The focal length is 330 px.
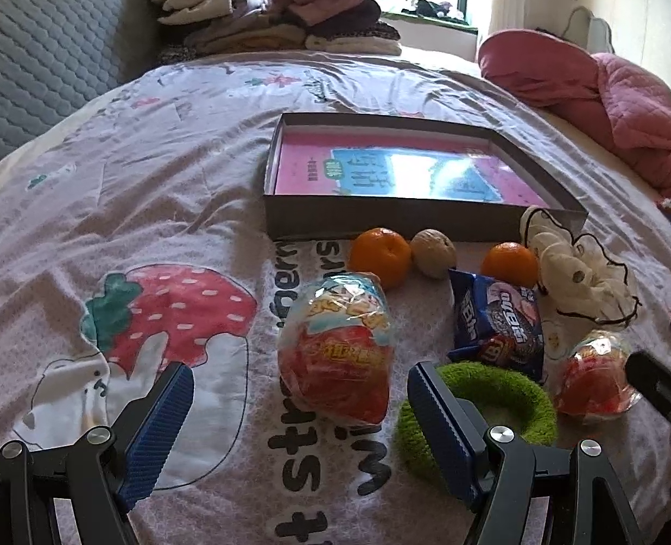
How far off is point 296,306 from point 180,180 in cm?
22.5

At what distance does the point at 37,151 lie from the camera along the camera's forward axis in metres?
0.37

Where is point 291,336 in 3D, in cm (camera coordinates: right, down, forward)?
(-1.9, 2.8, 14.2)

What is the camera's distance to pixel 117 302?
179mm

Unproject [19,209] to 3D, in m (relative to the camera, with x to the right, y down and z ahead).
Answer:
(-0.342, -0.072, 0.239)

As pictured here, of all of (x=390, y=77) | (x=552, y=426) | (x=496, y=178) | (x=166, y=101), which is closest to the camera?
(x=552, y=426)

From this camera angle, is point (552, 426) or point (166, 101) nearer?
point (552, 426)

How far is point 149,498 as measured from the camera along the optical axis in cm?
10.6

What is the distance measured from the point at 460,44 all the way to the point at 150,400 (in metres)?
3.34

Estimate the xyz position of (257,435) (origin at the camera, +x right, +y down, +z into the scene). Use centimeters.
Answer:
(-3.4, 7.4, 13.6)

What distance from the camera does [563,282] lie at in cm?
17.4

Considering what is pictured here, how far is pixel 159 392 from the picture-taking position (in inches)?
3.40

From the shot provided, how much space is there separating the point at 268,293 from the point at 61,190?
295mm

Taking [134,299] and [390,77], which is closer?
[134,299]

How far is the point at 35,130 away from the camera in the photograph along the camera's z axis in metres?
0.47

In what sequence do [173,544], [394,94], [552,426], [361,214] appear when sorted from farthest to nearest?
1. [394,94]
2. [361,214]
3. [552,426]
4. [173,544]

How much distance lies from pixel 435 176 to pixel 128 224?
304 mm

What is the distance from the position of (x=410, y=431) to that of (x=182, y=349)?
0.399 ft

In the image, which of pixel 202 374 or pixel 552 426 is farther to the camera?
pixel 202 374

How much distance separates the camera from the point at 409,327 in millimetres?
189

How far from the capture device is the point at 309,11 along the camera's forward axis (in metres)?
0.97

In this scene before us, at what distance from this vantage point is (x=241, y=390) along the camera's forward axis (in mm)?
151
